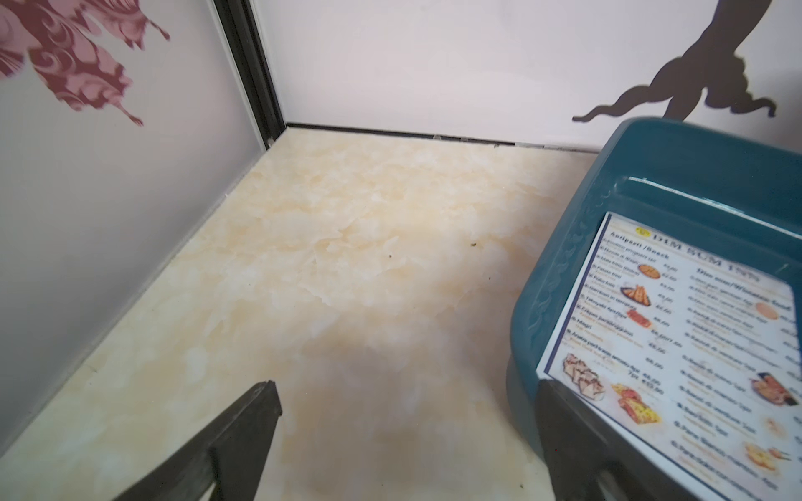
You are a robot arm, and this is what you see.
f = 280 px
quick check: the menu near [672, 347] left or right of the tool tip I'd say right.
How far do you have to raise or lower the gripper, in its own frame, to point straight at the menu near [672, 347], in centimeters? Move 6.7cm down.
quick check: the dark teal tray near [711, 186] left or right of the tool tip I'd say right.
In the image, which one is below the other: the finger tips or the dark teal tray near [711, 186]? In the image, the finger tips are below the dark teal tray near [711, 186].
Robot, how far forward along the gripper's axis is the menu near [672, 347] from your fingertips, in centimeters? 8.5cm ahead.
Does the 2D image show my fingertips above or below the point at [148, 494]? In the 2D image, the fingertips are above the point at [148, 494].
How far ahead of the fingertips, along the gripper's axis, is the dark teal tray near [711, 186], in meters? Looks like 0.226m.
